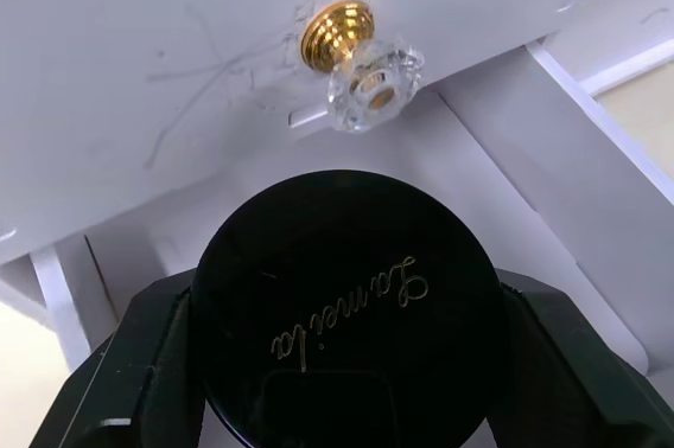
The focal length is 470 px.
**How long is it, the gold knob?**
1.6 cm.

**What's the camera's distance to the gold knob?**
9.3 cm.

